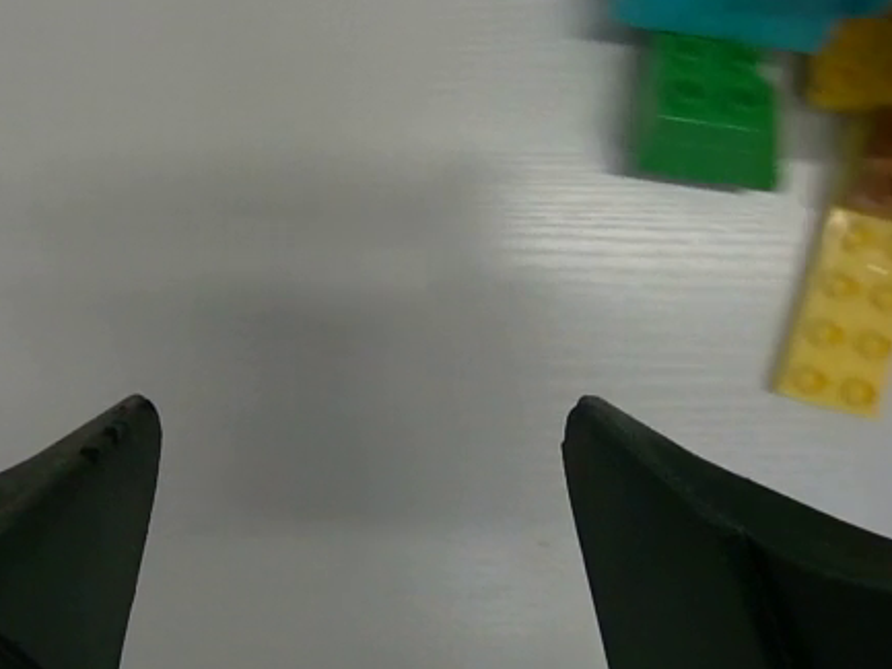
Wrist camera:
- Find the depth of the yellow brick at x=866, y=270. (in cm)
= 25.4
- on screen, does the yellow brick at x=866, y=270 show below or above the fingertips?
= above
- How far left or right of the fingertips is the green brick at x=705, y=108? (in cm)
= right 9.9
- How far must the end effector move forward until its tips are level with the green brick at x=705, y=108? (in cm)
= 11.0
